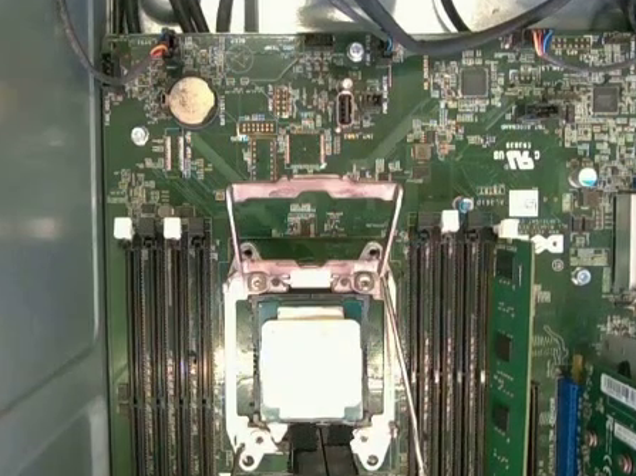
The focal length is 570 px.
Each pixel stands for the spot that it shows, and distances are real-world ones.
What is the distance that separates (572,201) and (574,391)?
83mm

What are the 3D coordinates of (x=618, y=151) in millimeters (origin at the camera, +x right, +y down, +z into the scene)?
(132, -38, 253)

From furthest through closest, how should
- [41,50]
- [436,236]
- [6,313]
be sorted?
[436,236], [41,50], [6,313]

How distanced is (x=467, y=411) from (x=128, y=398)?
0.495 ft

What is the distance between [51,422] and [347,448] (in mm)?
118

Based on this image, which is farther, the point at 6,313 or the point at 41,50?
the point at 41,50

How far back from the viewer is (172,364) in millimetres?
248

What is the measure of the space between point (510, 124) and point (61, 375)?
0.210 metres

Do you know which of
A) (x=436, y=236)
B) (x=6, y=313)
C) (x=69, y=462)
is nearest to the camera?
(x=6, y=313)

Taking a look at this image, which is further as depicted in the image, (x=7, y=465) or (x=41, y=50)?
(x=41, y=50)

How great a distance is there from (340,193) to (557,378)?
12.9 cm

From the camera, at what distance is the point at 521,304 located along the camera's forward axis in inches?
8.88

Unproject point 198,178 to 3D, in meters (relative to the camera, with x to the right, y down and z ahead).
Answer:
(-0.052, -0.026, 0.245)

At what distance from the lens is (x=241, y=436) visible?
251 millimetres

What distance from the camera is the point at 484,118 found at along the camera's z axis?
250mm

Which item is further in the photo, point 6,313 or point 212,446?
point 212,446

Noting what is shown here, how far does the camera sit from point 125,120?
24.2cm

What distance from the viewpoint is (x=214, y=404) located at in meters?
0.251

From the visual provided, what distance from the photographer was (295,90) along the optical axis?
0.803 feet

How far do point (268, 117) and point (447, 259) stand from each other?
0.327 ft

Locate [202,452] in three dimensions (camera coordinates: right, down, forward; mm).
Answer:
(-52, 96, 252)

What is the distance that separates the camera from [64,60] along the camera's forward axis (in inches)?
8.13

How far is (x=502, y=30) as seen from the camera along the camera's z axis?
0.783ft
